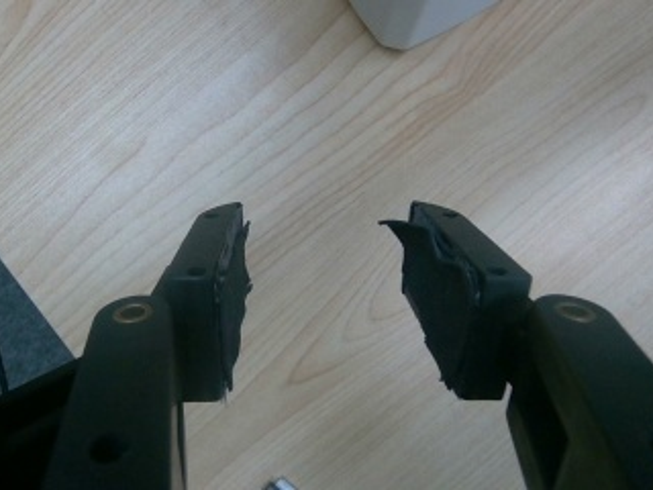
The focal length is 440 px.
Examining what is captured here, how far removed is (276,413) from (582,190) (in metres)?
0.17

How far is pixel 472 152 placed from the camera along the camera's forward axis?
20.7cm

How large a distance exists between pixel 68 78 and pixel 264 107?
96mm

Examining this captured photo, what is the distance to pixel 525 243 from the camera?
0.674 ft

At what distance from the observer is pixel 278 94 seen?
205mm

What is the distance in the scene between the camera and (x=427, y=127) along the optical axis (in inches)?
8.12

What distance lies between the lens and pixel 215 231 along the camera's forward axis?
98mm

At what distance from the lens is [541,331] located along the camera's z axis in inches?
2.87

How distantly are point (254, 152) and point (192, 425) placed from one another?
5.03 inches

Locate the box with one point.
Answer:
(417,19)

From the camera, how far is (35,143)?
7.88 inches

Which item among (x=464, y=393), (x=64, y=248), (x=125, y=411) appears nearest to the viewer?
(x=125, y=411)

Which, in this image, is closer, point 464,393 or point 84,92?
point 464,393

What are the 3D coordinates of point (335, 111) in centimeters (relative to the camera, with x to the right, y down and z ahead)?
(0.4, -6.2, 20.5)

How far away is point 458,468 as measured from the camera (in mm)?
199

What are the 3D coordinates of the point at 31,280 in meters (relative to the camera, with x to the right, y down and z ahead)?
(-0.139, 0.017, 0.197)

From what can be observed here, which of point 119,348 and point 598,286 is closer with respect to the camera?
point 119,348

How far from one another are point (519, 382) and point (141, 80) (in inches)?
7.90
